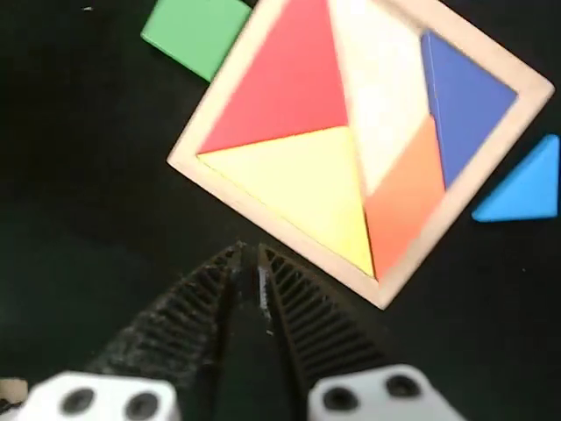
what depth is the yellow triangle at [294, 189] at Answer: Its depth is about 18.8 centimetres.
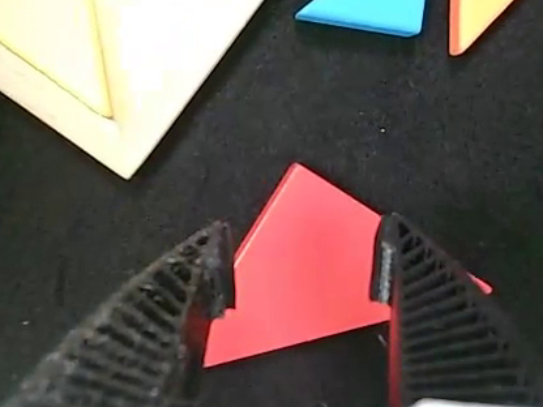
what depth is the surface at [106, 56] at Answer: Its depth is about 15.8 centimetres.
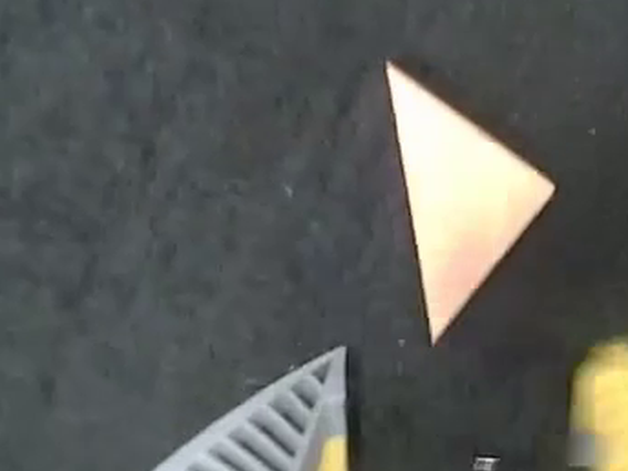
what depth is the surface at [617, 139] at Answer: Its depth is about 14.2 centimetres.
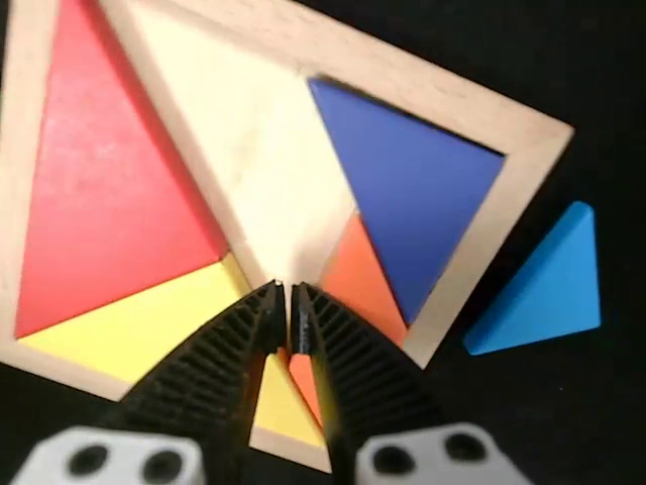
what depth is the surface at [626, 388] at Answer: Its depth is about 13.5 centimetres.
